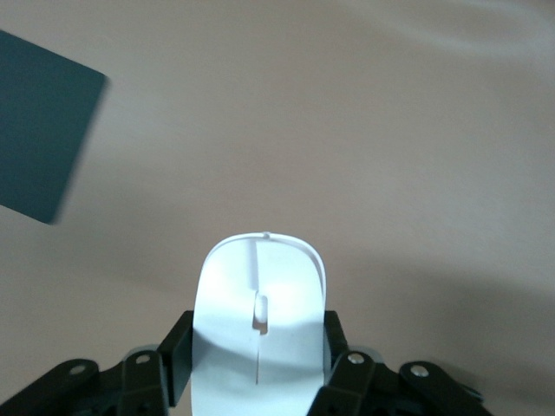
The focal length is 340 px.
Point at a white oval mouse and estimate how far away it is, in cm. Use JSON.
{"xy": [261, 294], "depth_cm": 13.4}
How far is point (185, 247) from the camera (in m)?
0.436
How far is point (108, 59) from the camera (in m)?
0.418
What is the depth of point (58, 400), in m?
0.093
